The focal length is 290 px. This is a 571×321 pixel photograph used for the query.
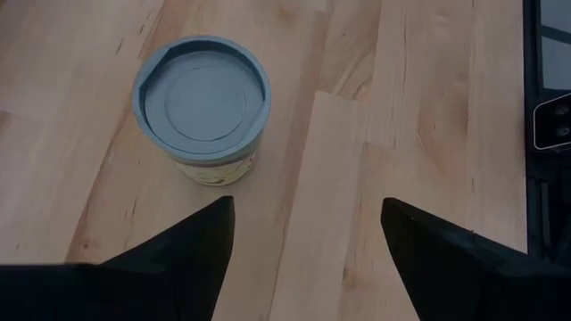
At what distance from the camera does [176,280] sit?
0.197ft

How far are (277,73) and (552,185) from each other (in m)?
0.258

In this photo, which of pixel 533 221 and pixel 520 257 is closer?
pixel 520 257

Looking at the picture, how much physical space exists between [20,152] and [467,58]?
37.8 centimetres

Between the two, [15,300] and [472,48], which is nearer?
[15,300]

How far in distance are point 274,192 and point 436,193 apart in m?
0.134

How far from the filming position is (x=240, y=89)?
5.93 inches

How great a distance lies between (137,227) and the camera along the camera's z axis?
0.197 meters

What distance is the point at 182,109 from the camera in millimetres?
144

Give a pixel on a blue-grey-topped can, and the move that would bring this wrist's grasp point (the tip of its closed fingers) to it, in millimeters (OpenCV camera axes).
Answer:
[202,89], offset (-54, -57, 39)

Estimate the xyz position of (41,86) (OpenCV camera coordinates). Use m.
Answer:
(-0.181, -0.056, 0.210)

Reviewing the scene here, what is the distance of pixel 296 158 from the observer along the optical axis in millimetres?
226

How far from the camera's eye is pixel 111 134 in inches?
8.27

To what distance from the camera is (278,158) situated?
0.735ft

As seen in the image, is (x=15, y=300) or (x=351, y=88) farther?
(x=351, y=88)

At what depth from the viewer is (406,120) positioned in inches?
9.79

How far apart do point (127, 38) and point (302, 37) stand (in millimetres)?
144

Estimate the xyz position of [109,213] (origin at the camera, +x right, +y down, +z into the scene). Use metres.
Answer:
(-0.123, 0.035, 0.197)
